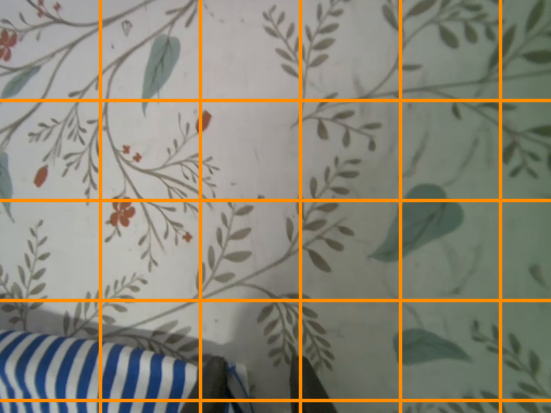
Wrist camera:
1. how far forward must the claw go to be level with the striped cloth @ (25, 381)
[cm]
1.0
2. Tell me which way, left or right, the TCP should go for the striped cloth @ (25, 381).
left
